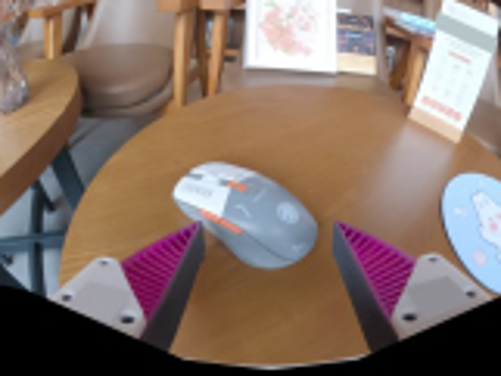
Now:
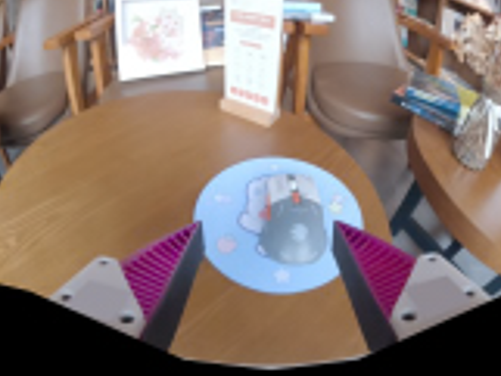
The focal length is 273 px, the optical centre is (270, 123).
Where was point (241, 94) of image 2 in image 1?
[433, 106]
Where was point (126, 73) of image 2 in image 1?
[253, 59]
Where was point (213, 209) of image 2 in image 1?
[457, 222]
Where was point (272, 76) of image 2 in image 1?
[473, 93]
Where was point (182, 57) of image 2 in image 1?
[313, 55]
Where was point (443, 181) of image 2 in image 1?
out of view
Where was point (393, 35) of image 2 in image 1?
[494, 72]
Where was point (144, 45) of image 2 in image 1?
[276, 33]
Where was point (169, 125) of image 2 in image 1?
[366, 126]
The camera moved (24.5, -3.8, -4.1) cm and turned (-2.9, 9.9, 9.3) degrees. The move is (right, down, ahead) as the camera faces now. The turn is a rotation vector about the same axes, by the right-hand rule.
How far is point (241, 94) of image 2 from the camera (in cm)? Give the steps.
Match in image 1: (433, 106)
Lens distortion: too large to triangulate
Depth by eye: about 48.1 cm
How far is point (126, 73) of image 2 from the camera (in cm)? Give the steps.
Match in image 1: (253, 59)
Lens distortion: too large to triangulate
Depth by eye: about 75.5 cm
